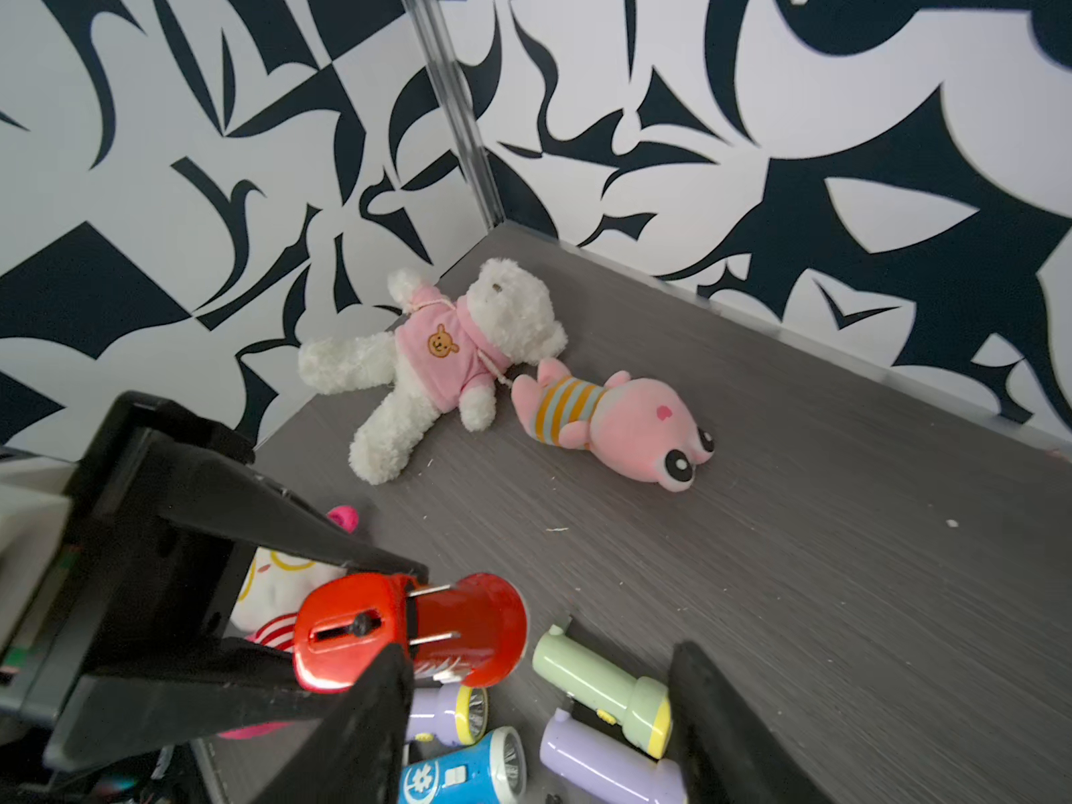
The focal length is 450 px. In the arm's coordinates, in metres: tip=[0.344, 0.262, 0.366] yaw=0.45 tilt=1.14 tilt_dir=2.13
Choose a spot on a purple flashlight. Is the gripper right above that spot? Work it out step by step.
Purple flashlight: pixel (589, 758)
Going straight down, the gripper lands at: (652, 750)
Error right in the image ~ -0.047 m
Error up in the image ~ -0.005 m
Image right, in the arm's axes = (cos(yaw), sin(yaw)) = (cos(0.45), sin(0.45)) = (0.900, 0.435)
Image up, in the arm's axes = (-sin(yaw), cos(yaw)) = (-0.435, 0.900)
Move = error right * image right + error up * image up = -0.047 * (0.900, 0.435) + (-0.005) * (-0.435, 0.900) = (-0.040, -0.025) m
New position = tip + move = (0.344, 0.262) + (-0.040, -0.025) = (0.304, 0.237) m
Distance to move = sqrt((-0.040)**2 + (-0.025)**2) = 0.047 m
Lined up (within 0.02 m)? 0.047 >= 0.02, so no
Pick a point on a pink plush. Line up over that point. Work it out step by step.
Pink plush: pixel (629, 420)
Going straight down, the gripper lands at: (652, 750)
Error right in the image ~ 0.015 m, after correcting for the viewing angle (in raw pixels, the point is left of the landing spot)
Error up in the image ~ 0.233 m
Image right, in the arm's axes = (cos(yaw), sin(yaw)) = (cos(0.45), sin(0.45)) = (0.900, 0.435)
Image up, in the arm's axes = (-sin(yaw), cos(yaw)) = (-0.435, 0.900)
Move = error right * image right + error up * image up = 0.015 * (0.900, 0.435) + 0.233 * (-0.435, 0.900) = (-0.088, 0.216) m
New position = tip + move = (0.344, 0.262) + (-0.088, 0.216) = (0.256, 0.478) m
Distance to move = sqrt((-0.088)**2 + 0.216**2) = 0.233 m
Lined up before moving (within 0.02 m)? 0.233 >= 0.02, so no
